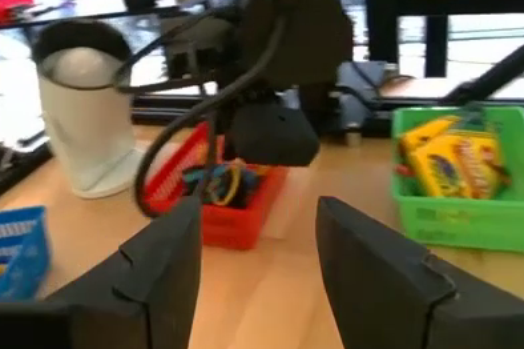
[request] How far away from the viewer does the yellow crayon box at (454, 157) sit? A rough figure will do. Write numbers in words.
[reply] Thirty-six centimetres.
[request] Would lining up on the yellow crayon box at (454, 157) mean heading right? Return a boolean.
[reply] True
